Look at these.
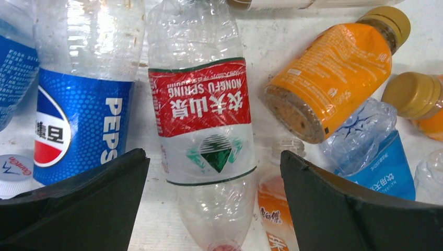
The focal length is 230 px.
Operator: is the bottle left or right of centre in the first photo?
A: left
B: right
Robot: B
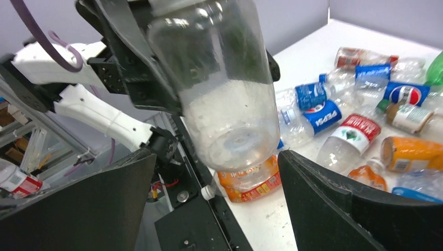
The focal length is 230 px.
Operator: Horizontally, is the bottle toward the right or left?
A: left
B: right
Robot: B
